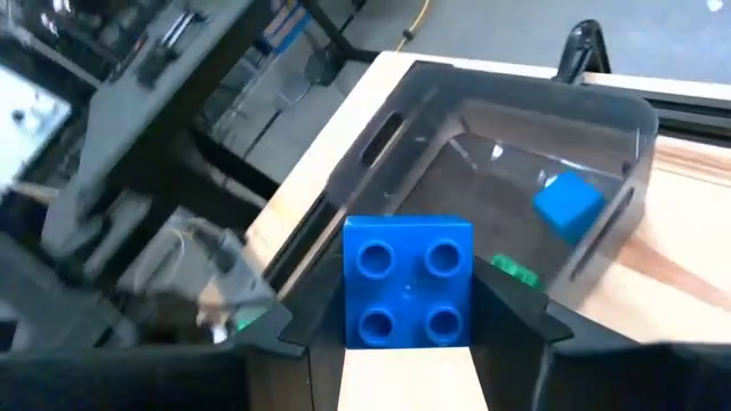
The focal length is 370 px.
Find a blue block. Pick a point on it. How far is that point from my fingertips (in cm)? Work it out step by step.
Where the fingertips would meet: at (409, 270), depth ≈ 10.9 cm
Blue block: at (407, 252), depth ≈ 9.0 cm
Forward = object depth - fingertip depth = 9.0 - 10.9 = -1.9 cm
Right of the fingertips ≈ -0.2 cm
Down from the fingertips ≈ -0.7 cm
Total distance = √(forward² + right² + down²) = √((-1.9)² + (-0.2)² + (-0.7)²) = 2.0 cm
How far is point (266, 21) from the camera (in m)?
0.60
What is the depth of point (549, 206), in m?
0.24
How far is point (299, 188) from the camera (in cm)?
47.8
